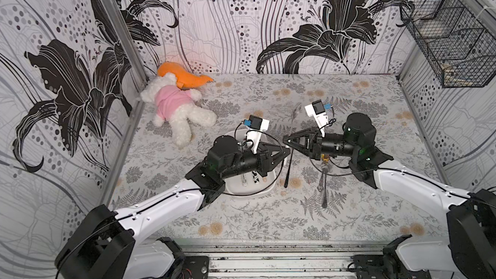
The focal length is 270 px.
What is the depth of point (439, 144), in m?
1.026
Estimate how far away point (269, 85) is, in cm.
121.6
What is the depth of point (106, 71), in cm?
98.8
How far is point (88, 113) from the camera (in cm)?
88.0
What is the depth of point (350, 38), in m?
1.129
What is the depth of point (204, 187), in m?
0.599
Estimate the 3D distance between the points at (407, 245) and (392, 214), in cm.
24.1
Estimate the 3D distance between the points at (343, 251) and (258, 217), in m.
0.268
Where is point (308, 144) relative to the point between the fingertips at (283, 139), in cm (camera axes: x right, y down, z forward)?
6.3, 0.9, -3.9
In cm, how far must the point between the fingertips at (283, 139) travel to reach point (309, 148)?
7.8
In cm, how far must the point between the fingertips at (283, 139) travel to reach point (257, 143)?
9.1
